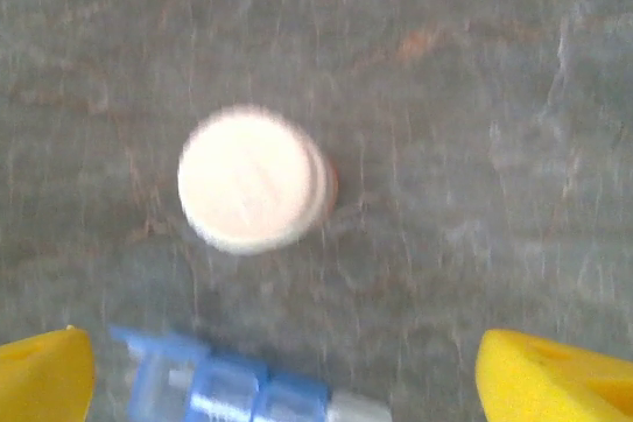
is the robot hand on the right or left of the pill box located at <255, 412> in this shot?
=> Right
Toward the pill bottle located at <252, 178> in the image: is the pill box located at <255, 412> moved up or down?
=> Up
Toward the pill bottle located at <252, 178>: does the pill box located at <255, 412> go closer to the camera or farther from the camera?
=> Closer
